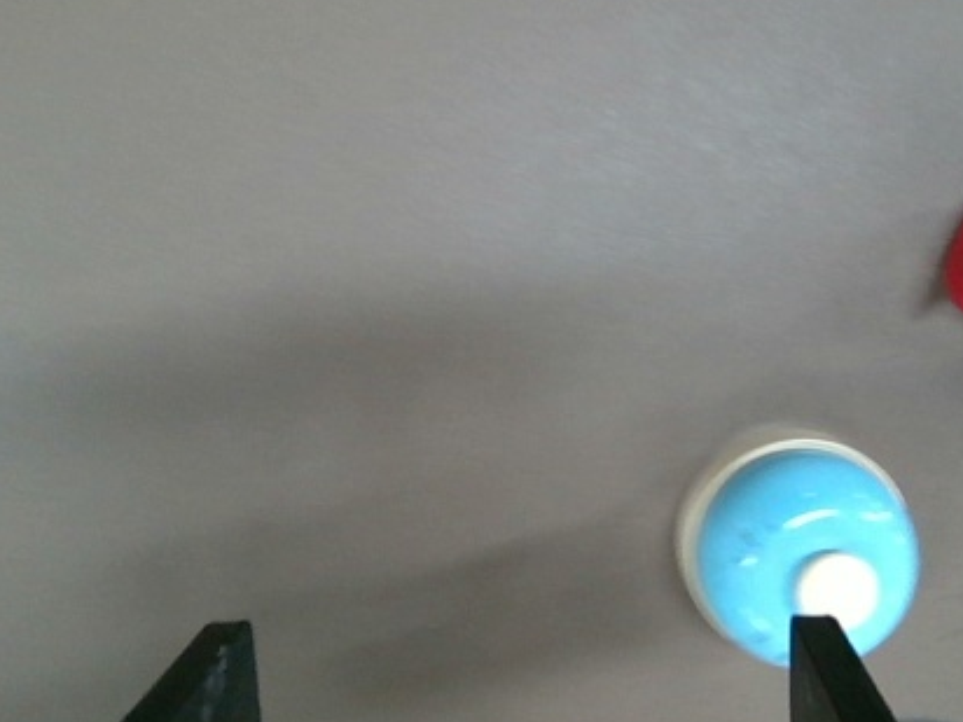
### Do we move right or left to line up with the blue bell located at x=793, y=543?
right

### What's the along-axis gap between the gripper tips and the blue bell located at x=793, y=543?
6.4 centimeters

